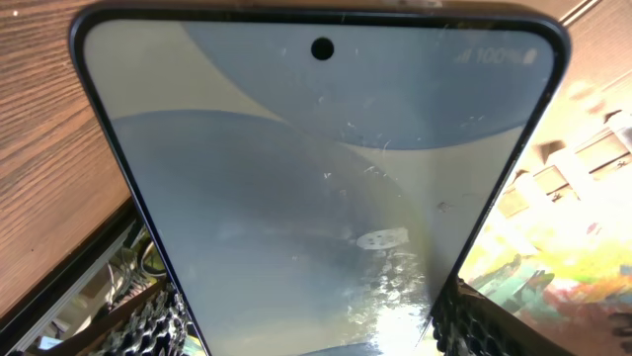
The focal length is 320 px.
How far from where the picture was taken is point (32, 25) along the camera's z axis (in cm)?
8.4

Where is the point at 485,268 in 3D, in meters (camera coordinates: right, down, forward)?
(0.637, 0.339, 1.206)

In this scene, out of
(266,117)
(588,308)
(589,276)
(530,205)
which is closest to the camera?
(266,117)

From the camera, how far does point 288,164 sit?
0.062m

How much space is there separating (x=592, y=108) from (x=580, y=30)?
0.678ft

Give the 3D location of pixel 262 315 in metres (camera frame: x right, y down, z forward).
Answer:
(-0.016, 0.039, 0.092)

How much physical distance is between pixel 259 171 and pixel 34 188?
139mm

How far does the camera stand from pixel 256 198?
6.7 centimetres

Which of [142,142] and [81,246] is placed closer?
[142,142]

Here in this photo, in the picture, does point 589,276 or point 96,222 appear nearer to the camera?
point 96,222

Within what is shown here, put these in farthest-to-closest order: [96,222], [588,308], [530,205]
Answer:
[588,308] > [530,205] > [96,222]

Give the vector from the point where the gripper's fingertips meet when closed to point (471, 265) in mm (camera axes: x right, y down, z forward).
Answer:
(590, 296, 1120)

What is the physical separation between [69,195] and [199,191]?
0.166 metres

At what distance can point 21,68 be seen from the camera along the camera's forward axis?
90 mm

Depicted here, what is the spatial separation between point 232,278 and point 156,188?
0.031 m

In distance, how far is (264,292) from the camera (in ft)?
0.279

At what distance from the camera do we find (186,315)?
91 millimetres

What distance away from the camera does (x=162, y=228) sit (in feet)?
0.235

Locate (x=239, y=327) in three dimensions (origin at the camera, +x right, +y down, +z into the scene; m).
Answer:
(-0.023, 0.044, 0.095)

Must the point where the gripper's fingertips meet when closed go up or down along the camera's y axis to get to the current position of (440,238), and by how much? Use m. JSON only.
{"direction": "up", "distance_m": 0.020}

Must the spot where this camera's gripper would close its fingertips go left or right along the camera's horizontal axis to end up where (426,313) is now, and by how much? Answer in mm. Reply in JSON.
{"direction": "right", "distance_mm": 32}

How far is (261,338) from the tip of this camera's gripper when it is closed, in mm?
23

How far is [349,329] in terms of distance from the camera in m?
0.097

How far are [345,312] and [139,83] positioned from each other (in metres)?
0.076

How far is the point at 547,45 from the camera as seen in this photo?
0.162ft

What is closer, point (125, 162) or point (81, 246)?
point (125, 162)
